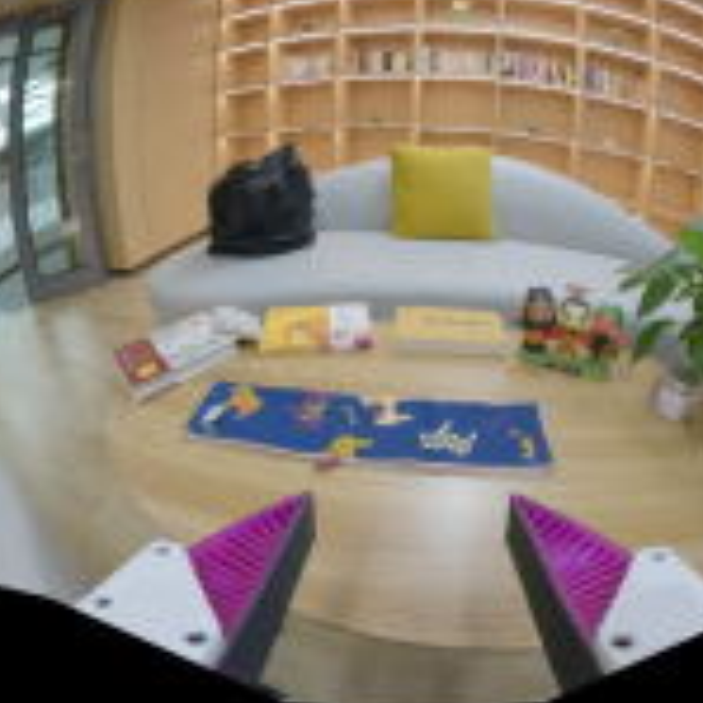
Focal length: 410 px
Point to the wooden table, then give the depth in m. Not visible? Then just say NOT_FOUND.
[408, 559], 0.4 m
